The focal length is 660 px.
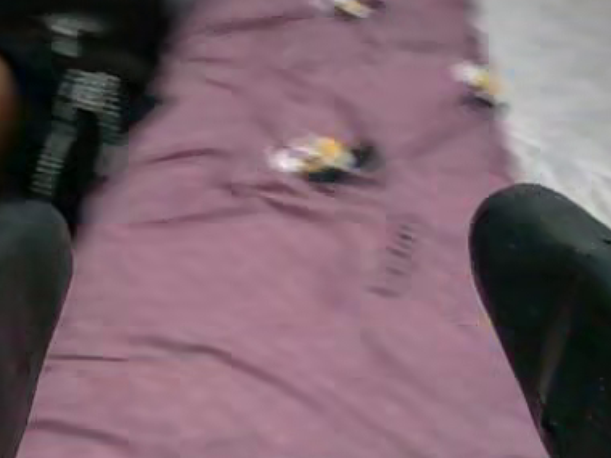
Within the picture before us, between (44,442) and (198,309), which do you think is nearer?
(44,442)

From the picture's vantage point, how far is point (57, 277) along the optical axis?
0.095 meters

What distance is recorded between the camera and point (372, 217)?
66.5 cm

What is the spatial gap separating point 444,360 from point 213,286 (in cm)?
20.4

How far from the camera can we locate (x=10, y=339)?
75 mm

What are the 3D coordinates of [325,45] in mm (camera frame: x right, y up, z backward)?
(30, 279, -995)

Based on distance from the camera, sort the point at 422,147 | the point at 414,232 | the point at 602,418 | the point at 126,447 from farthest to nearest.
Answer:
the point at 422,147 → the point at 414,232 → the point at 126,447 → the point at 602,418

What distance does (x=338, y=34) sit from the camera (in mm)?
1028

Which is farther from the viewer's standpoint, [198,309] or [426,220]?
[426,220]

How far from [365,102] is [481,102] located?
158 mm

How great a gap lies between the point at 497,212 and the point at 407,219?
1.877 feet

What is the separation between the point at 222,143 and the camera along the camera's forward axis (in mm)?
779

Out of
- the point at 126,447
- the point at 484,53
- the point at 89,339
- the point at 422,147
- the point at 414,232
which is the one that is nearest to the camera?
the point at 126,447

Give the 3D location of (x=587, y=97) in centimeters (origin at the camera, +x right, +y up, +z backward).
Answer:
(40.3, 19.0, -97.7)

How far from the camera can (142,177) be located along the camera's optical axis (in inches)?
29.07

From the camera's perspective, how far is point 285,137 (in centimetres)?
79.1

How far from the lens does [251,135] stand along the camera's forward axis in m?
0.794

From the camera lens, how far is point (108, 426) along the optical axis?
1.524 feet

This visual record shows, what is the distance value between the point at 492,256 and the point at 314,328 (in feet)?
1.511

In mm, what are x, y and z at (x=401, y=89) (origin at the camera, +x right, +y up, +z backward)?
(128, 189, -899)

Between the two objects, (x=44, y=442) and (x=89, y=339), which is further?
(x=89, y=339)

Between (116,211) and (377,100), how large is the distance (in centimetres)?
38.2

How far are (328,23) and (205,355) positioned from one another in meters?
0.702
